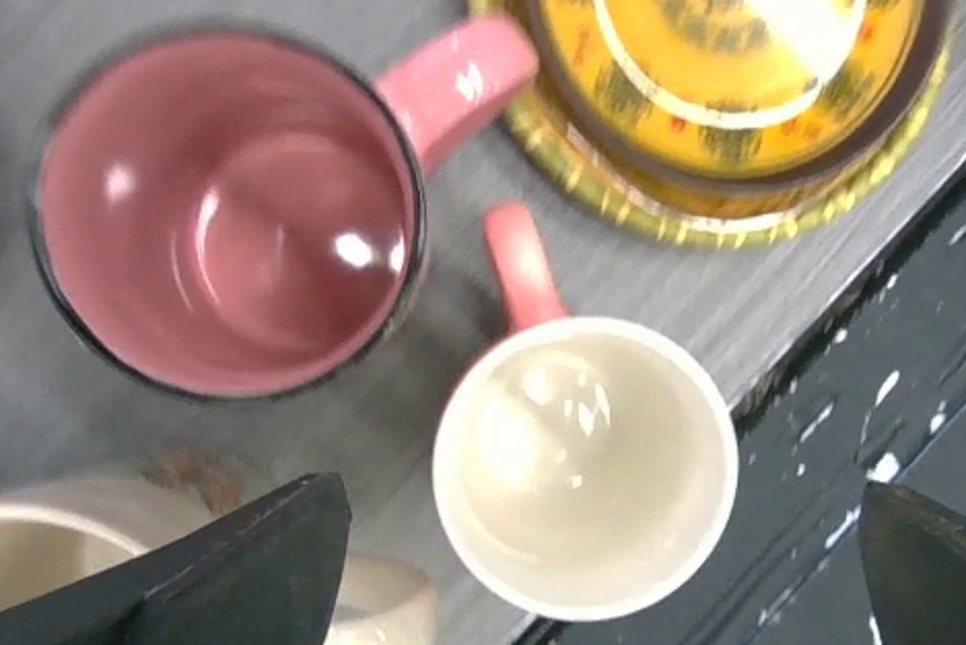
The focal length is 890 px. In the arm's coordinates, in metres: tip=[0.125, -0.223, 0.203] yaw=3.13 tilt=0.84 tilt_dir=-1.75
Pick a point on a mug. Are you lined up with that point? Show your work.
Mug: at (588, 435)
Going straight down, the gripper lands at: (512, 412)
Error right in the picture ≈ 0.029 m
Error up in the picture ≈ -0.009 m
Picture right, in the arm's axes = (cos(yaw), sin(yaw)) = (cos(3.13), sin(3.13)) = (-1.000, 0.012)
Picture up, in the arm's axes = (-sin(yaw), cos(yaw)) = (-0.012, -1.000)
Move = error right × picture right + error up × picture up = 0.029 × (-1.000, 0.012) + (-0.009) × (-0.012, -1.000) = (-0.029, 0.009) m
New position = tip + move = (0.125, -0.223) + (-0.029, 0.009) = (0.096, -0.214) m
Length of the move = √((-0.029)² + 0.009²) = 0.030 m
Lined up (within 0.02 m)? 0.030 ≥ 0.02, so no
